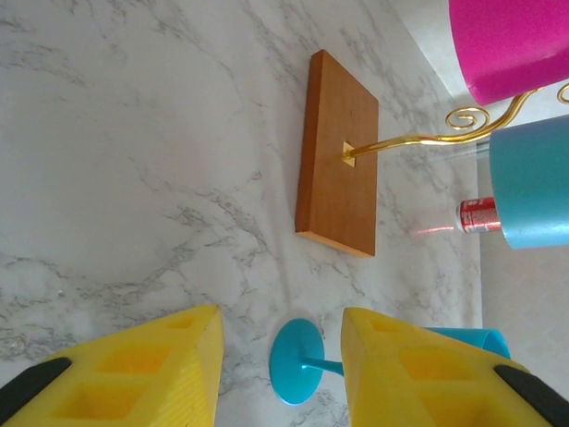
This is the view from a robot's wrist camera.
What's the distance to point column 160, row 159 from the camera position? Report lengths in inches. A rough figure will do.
Roughly 10 in.
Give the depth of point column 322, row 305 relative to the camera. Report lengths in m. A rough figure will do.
Roughly 0.37 m.
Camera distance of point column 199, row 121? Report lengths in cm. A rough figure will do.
Roughly 29 cm.
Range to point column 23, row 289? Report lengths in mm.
Roughly 191 mm.
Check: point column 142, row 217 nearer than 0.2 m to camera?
No.
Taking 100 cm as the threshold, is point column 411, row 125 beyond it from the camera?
No.
